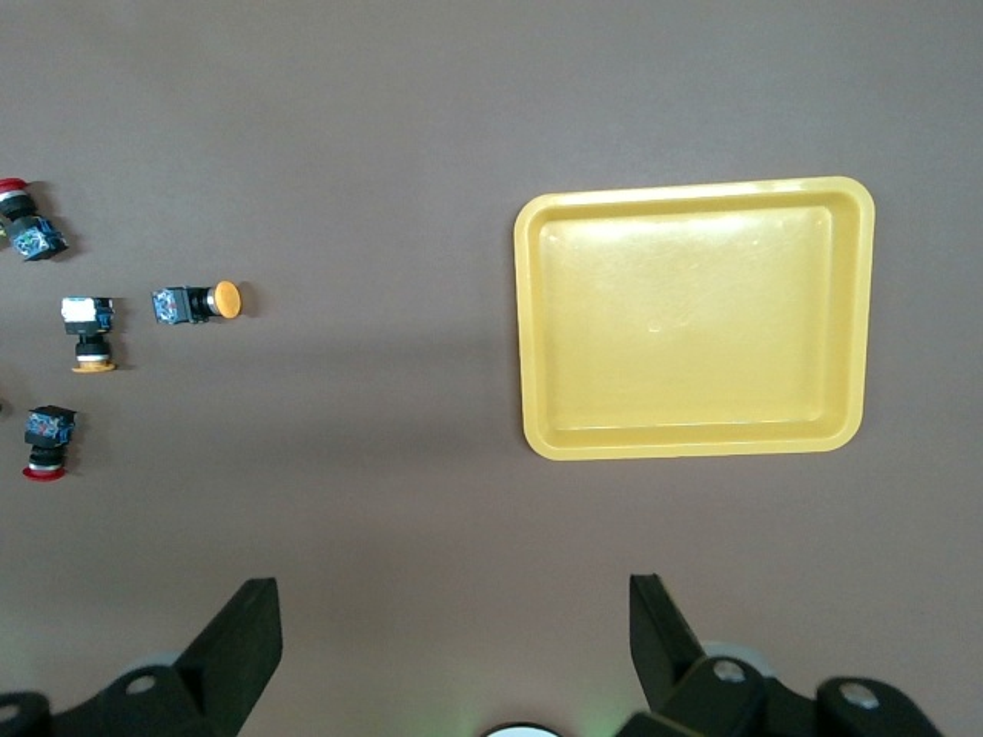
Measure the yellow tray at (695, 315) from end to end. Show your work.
Physical size ~ 33.2 cm
Edge pixels: (520, 327), (867, 312)
Apparent size = sqrt((867 - 520)**2 + (327 - 312)**2) = 347 px
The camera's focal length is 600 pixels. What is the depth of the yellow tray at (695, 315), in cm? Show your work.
Distance from the camera = focal length * physical size / apparent size = 600 * 33.2 / 347 = 57.4 cm
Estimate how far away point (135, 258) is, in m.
0.626
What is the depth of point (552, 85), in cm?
56.4
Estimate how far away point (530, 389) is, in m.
0.598
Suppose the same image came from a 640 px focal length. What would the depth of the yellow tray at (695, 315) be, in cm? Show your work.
Distance from the camera = focal length * physical size / apparent size = 640 * 33.2 / 347 = 61.2 cm
